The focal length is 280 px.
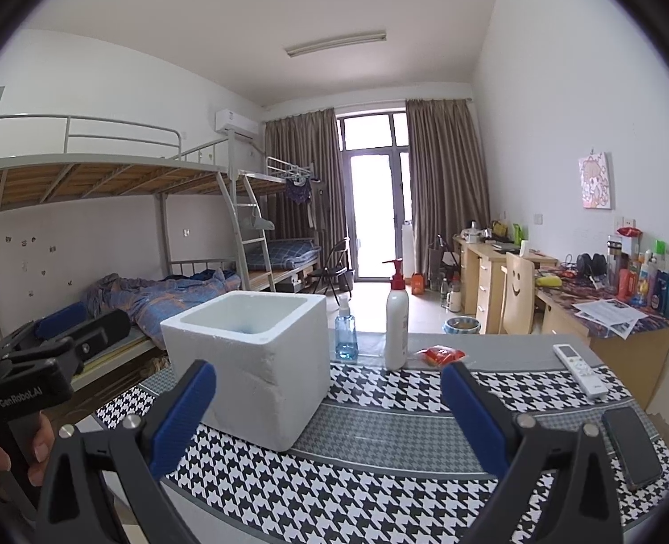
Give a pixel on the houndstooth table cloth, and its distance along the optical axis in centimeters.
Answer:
[372, 476], 24.3 centimeters

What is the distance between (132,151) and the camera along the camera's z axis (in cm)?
196.3

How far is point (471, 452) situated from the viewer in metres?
0.251

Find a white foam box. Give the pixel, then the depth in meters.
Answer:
(249, 360), 0.258 meters

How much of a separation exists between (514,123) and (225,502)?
3.108 meters

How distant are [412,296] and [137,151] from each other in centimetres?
360.8

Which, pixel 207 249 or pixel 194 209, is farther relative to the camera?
pixel 207 249

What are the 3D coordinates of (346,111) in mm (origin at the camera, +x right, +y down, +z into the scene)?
(204, -2508, 3758)

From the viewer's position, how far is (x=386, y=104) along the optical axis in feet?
11.694

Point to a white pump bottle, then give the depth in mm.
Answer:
(397, 322), 455 mm

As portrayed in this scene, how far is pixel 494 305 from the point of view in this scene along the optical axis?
169.4 centimetres

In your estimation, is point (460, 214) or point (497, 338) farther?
point (460, 214)

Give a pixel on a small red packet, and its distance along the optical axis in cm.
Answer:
[440,354], 46.5 cm

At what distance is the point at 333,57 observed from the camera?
274.2 centimetres

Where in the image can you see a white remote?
(580, 370)

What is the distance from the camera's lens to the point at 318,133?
12.693 feet

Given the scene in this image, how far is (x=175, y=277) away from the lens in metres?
2.309

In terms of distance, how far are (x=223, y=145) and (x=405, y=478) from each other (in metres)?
3.902

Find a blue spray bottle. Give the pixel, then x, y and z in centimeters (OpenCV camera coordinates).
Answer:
[345, 333], at (2.2, 12.0, 52.5)

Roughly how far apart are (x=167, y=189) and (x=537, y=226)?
3380 millimetres

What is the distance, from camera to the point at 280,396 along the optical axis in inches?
10.73

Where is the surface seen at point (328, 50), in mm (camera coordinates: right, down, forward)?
(-52, -2759, 2568)

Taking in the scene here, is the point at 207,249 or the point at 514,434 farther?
the point at 207,249
